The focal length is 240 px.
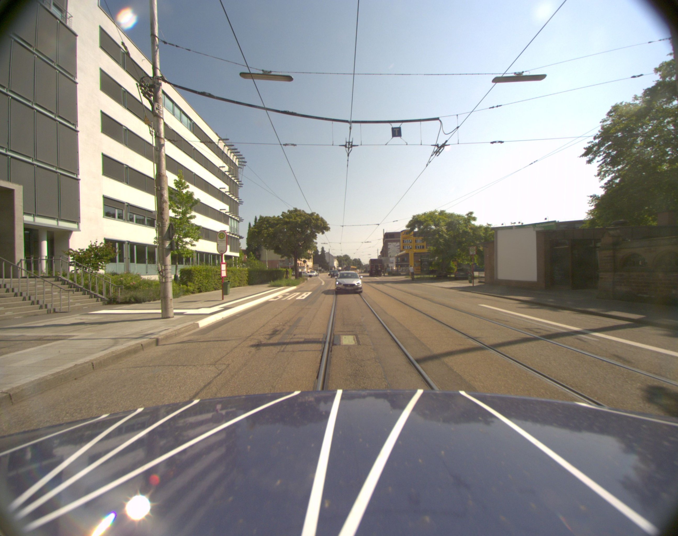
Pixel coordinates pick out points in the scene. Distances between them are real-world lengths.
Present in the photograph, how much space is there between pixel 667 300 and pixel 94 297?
22.1m

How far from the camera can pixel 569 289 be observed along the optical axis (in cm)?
1269

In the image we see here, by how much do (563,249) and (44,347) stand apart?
67.4 feet

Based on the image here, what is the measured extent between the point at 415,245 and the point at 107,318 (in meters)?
38.2

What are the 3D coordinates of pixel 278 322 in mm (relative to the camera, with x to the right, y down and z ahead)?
(-2042, 1712, 7929)

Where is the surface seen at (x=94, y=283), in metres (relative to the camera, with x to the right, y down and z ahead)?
(-11.52, 0.62, 11.16)

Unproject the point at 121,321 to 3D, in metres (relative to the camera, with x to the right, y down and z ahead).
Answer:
(-7.30, 1.69, 7.94)

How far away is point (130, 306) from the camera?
11.0 m

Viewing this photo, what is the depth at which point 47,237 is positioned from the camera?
46.6 feet

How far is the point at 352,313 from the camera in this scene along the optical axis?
8809mm

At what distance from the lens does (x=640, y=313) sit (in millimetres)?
7553

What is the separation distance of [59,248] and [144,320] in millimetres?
13716

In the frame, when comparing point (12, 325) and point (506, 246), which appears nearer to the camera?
point (12, 325)

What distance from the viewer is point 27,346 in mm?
5439

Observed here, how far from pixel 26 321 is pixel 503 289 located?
22552 mm

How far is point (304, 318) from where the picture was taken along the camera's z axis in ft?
27.4

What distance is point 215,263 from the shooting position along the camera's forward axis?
113 ft

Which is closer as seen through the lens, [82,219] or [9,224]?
[9,224]

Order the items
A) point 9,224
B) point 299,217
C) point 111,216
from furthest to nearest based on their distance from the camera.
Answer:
point 299,217, point 111,216, point 9,224

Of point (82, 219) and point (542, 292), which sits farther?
point (82, 219)

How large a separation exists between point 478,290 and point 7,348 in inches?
795

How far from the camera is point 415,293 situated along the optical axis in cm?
1517

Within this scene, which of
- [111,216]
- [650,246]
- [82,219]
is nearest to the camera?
[650,246]
